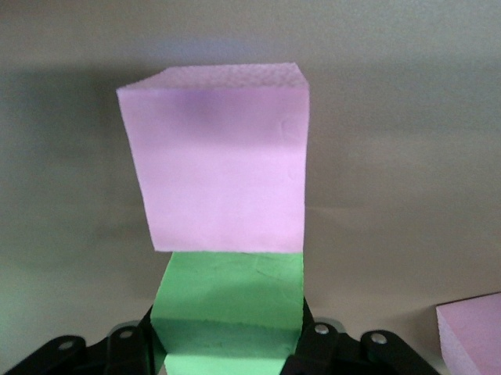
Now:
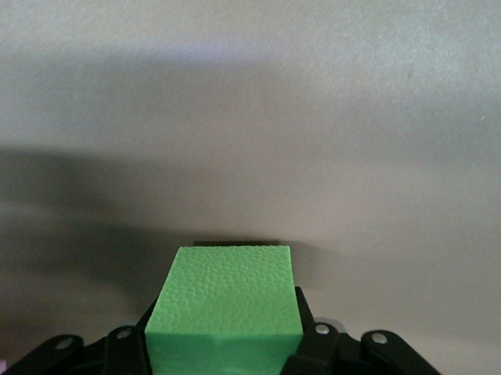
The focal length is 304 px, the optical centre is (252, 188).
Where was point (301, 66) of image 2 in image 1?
out of view
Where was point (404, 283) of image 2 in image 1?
out of view
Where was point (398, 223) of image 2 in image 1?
out of view
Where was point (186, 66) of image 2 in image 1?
out of view
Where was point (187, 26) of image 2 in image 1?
out of view
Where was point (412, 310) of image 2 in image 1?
out of view
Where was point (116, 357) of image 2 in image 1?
on the gripper
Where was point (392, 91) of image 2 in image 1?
out of view
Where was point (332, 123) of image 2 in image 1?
out of view
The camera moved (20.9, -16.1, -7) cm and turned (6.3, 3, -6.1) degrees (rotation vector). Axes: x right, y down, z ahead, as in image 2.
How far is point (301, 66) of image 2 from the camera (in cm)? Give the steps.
Match in image 1: out of view, so can't triangulate
Depth by eye ≈ 13.6 cm
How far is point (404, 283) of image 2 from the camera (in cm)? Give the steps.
Match in image 1: out of view, so can't triangulate
Depth by eye ≈ 17.6 cm
